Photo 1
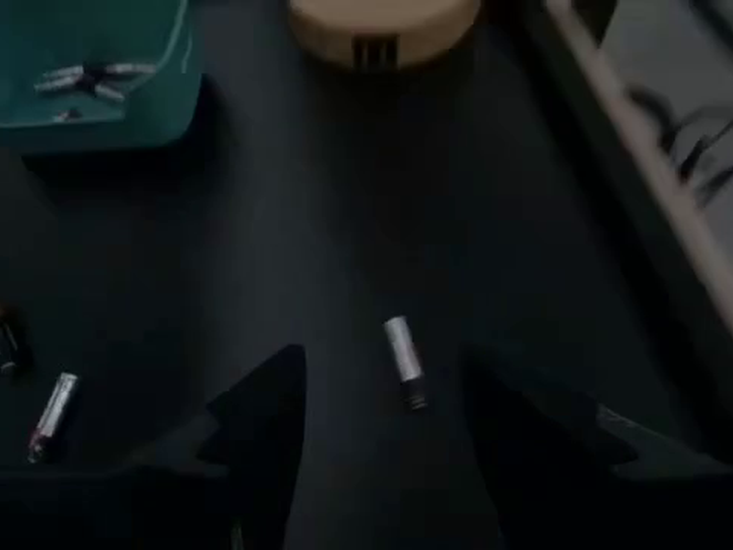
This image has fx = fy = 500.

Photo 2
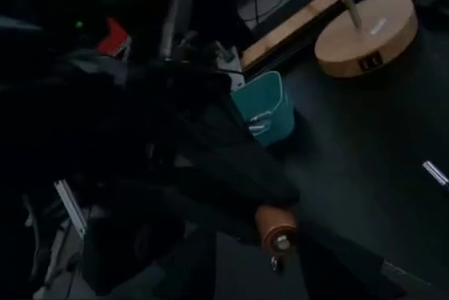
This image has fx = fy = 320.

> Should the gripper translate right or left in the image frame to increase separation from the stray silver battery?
left
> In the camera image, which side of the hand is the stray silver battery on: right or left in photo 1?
left
